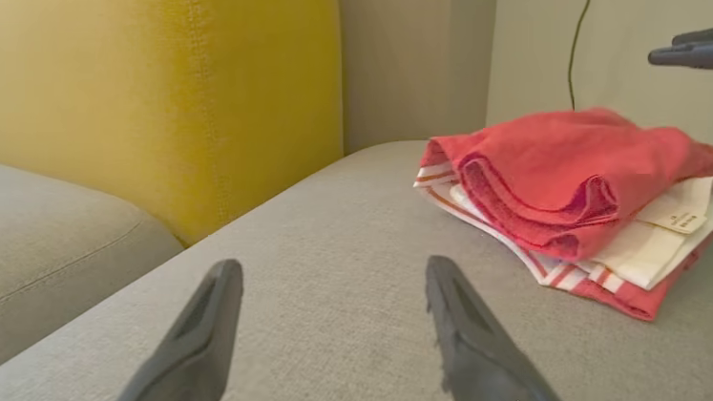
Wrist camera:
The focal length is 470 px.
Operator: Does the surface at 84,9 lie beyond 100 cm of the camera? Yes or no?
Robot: no
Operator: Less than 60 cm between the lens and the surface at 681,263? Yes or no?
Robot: yes
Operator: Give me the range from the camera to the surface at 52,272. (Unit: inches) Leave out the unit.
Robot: 16.5
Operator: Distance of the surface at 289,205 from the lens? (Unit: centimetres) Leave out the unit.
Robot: 44.0
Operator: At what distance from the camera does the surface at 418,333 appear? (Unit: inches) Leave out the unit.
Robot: 9.5
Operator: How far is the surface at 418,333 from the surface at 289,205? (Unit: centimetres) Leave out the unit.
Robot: 23.1
